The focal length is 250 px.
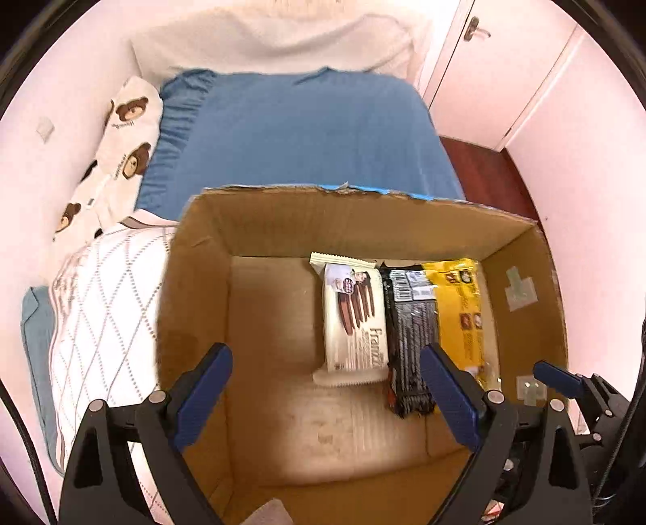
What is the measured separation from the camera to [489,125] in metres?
1.338

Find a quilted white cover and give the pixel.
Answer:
(105,306)

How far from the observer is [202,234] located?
6.34 inches

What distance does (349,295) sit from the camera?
0.655ft

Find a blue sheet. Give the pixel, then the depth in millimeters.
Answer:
(291, 133), 762 millimeters

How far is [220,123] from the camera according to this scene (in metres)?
0.735

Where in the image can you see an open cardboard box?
(282, 225)

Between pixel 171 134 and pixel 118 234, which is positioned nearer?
pixel 118 234

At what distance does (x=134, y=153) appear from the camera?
62.4 cm

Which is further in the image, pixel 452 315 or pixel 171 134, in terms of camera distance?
pixel 171 134

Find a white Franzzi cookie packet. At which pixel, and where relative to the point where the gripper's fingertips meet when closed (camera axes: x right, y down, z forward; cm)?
(353, 318), offset (2.3, 0.2, 6.5)

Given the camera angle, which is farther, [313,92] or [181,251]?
[313,92]

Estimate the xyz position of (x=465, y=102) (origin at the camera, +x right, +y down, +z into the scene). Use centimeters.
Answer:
(94.5, -114.4, 118.3)

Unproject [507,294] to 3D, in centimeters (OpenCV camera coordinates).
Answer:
(22.3, 2.6, 24.5)

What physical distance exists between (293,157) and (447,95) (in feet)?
4.090

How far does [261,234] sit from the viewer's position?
0.648ft

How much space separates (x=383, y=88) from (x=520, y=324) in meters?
1.154

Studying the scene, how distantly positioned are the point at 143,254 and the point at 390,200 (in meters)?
0.258

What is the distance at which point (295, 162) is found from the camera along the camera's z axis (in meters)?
0.732

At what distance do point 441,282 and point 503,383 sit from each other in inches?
6.69

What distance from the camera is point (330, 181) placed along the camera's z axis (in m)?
0.732

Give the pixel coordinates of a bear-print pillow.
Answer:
(120, 137)
